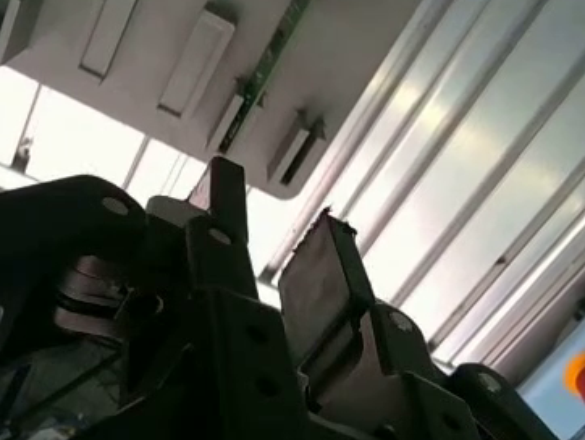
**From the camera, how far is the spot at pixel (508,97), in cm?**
34.7 cm

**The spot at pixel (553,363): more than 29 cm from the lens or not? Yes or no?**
yes

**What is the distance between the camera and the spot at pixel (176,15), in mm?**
311 mm

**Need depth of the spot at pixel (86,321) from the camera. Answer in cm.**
10.5 cm

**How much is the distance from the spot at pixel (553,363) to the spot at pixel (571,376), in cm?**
1.2 cm

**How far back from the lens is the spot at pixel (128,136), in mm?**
348 mm

